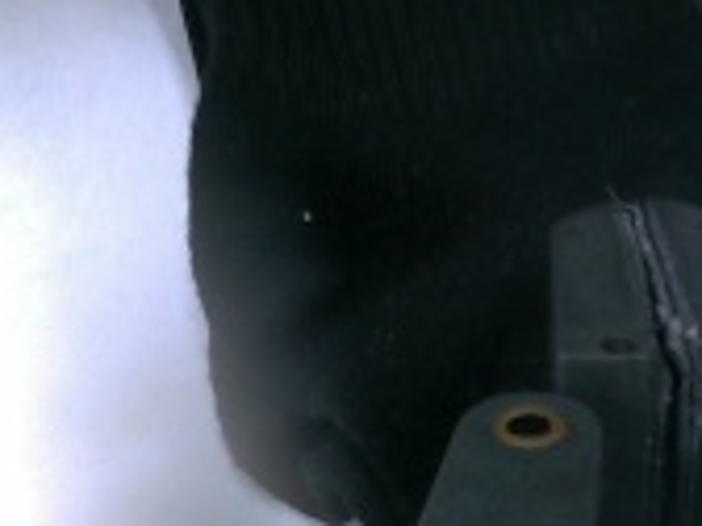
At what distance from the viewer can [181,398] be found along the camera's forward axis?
0.15 m

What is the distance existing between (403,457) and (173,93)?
0.11 metres

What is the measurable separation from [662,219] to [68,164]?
125 millimetres

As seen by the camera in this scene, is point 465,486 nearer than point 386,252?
Yes

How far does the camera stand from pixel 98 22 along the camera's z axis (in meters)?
0.20

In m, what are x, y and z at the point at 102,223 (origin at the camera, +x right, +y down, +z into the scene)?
(-0.042, -0.007, 0.173)

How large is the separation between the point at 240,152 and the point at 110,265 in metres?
0.05

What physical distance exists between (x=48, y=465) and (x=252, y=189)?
0.185ft

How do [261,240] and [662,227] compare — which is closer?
[662,227]

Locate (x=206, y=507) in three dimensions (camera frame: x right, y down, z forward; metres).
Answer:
(-0.019, 0.035, 0.139)

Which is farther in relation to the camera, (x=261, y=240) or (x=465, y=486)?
(x=261, y=240)

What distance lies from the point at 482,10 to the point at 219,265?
0.05m

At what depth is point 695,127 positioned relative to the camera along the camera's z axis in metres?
0.12

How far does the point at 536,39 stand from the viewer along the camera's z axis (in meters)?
0.13

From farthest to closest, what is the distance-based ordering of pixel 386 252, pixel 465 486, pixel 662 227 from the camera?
pixel 386 252, pixel 662 227, pixel 465 486

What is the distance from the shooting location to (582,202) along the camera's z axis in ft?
0.38

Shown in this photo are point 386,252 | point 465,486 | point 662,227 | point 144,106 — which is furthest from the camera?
point 144,106

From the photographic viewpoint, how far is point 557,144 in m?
0.12

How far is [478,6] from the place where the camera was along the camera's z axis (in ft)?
0.42

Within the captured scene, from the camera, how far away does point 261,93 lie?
12.8 cm

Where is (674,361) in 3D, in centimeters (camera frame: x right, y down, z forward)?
(2.7, 0.8, 7.2)

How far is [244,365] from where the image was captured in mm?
134
